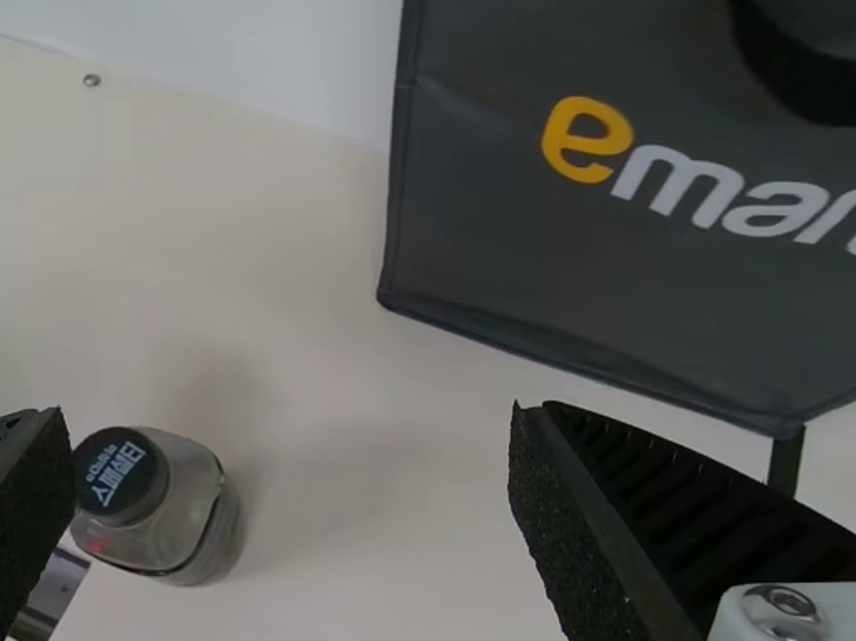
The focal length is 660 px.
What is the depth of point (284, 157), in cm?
53.3
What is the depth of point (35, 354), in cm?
46.8
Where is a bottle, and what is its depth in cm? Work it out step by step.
Position in the image: (204, 524)
Endpoints: (134, 573), (171, 433)
Span in pixels = √((171 - 134)² + (573 - 433)²) = 145 px
True span ≈ 6.6 cm
Depth = focal length · true span / span in pixels = 660 · 6.6 / 145 = 30.0 cm
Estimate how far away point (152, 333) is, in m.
0.472
